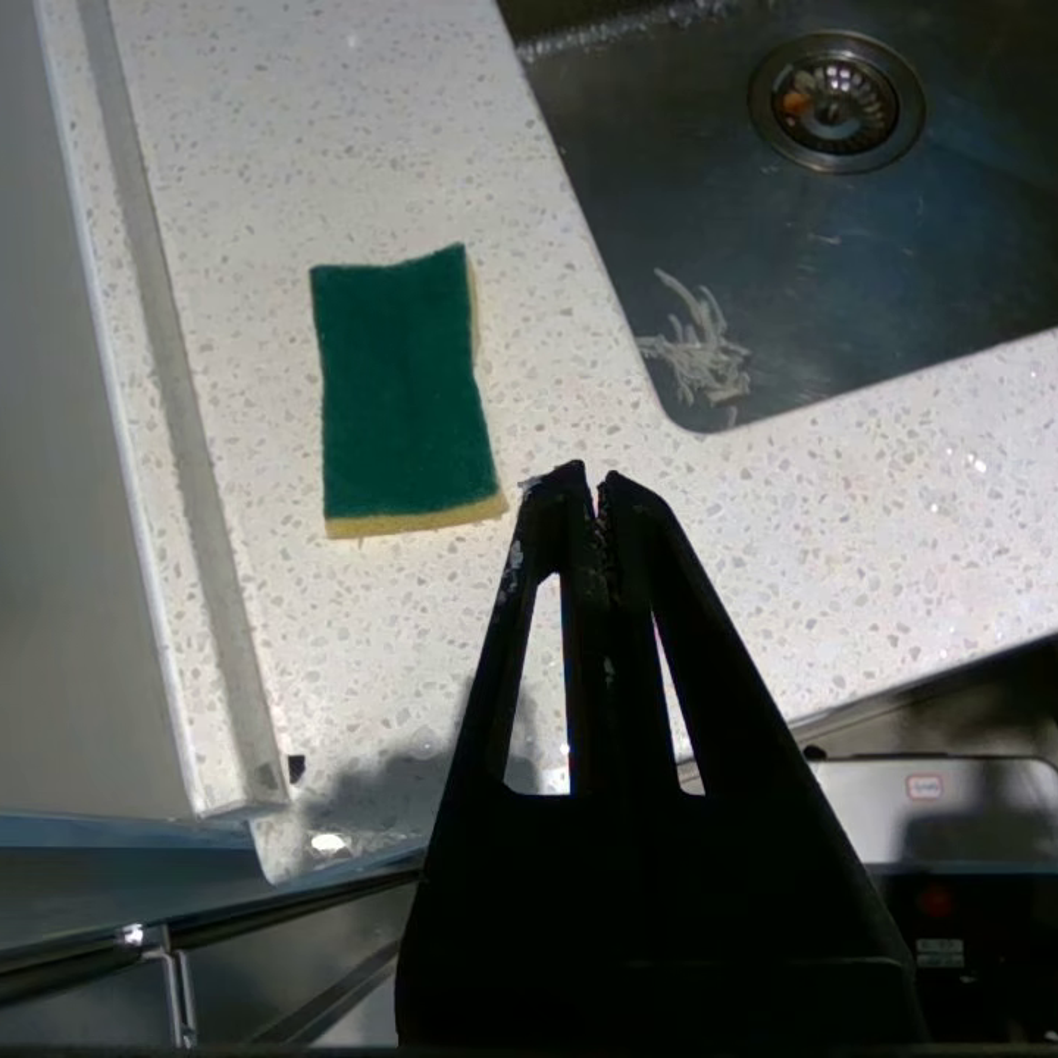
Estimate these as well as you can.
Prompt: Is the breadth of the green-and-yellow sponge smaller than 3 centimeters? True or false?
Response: False.

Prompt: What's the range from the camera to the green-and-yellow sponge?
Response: Approximately 33.1 centimeters.

